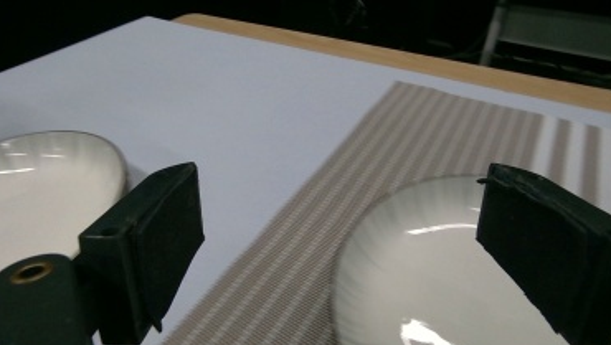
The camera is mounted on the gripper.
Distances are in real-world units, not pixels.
the point at column 431, row 99 ↔ the point at column 509, row 129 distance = 3.2 inches
more distant: the point at column 20, row 255 or the point at column 141, row 142 = The point at column 141, row 142
camera depth of the point at column 261, row 261 = 9.2 inches
camera depth of the point at column 519, row 149 = 11.8 inches
lens-to-point at column 431, row 99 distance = 14.5 inches
the point at column 179, row 296 observed depth = 8.7 inches
